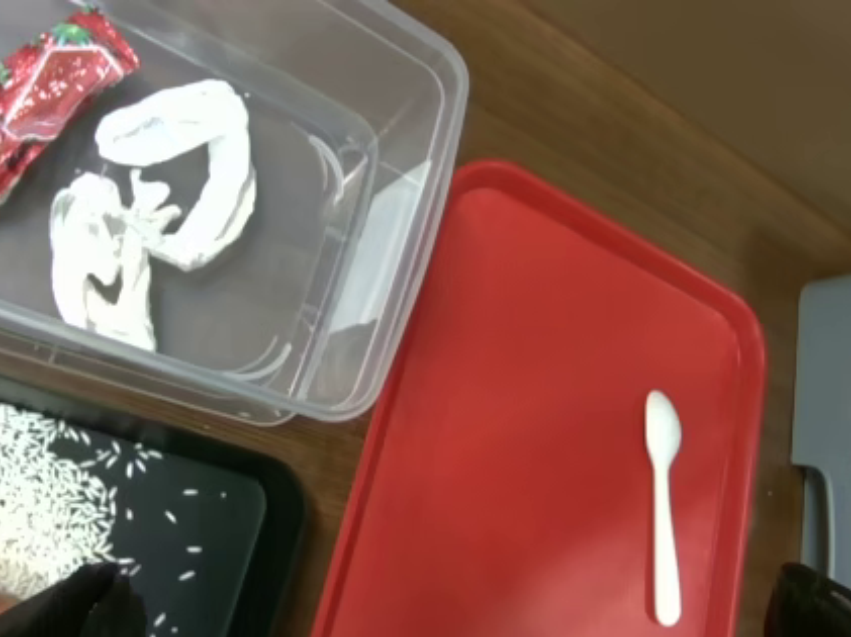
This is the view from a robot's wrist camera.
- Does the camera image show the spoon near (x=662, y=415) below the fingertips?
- No
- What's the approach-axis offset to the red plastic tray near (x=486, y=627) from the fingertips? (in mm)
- About 204 mm
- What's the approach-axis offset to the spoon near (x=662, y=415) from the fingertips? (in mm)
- About 328 mm
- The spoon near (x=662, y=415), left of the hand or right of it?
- Right
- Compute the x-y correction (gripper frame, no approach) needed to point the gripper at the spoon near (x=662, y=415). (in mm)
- 146 mm right / 161 mm down
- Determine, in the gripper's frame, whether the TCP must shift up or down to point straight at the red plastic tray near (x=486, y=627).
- Down
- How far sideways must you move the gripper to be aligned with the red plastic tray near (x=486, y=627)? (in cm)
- 2 cm right
